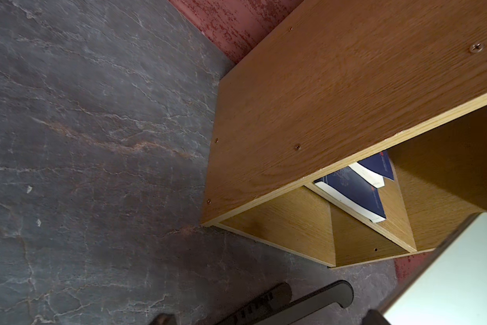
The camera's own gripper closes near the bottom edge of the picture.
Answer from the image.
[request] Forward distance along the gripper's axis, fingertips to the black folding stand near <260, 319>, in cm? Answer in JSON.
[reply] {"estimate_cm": 12.6}
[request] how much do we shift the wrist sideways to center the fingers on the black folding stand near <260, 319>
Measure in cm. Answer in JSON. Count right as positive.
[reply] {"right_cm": -0.8}
